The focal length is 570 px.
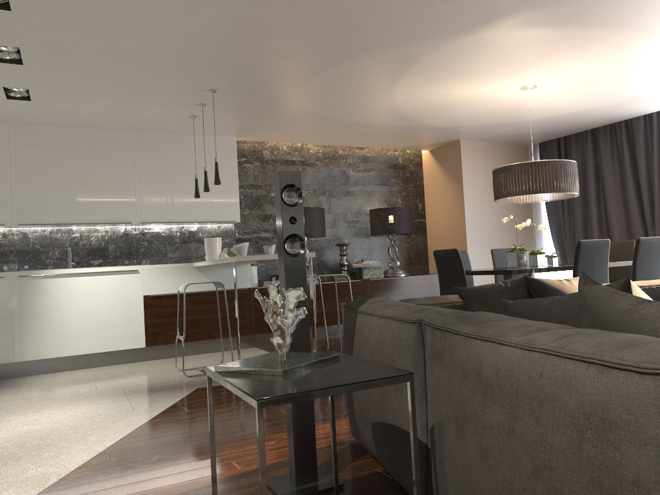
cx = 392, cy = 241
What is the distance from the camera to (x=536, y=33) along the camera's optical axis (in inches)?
165

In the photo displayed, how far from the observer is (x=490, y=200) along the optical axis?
26.1 feet

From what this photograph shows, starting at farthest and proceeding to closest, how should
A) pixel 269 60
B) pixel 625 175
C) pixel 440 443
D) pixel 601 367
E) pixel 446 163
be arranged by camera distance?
pixel 446 163 → pixel 625 175 → pixel 269 60 → pixel 440 443 → pixel 601 367

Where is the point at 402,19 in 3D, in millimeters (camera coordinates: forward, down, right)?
(3807, -1492, 70)

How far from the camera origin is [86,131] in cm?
604

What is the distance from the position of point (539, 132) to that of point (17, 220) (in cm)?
617

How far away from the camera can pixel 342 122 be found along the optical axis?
21.1ft

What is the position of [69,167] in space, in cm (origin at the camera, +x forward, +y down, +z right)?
(595, -78, -338)

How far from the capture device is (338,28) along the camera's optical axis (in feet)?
12.8

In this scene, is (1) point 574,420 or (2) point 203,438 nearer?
(1) point 574,420

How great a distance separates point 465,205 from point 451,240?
578 mm

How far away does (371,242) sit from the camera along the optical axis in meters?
8.04

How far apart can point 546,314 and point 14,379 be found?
5.41 meters

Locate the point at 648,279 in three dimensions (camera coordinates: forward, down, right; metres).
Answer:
(4.82, 0.32, 2.18)

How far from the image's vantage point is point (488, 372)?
4.74 feet

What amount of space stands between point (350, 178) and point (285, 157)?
0.96 meters

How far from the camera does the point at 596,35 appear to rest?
4.29m

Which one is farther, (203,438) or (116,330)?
(116,330)

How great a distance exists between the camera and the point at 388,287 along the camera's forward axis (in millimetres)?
7335

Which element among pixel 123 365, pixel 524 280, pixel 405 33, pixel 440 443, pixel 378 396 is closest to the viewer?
pixel 440 443

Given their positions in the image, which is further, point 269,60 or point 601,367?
point 269,60

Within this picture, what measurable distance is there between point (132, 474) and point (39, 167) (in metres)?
4.48

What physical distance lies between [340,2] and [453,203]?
15.3 ft
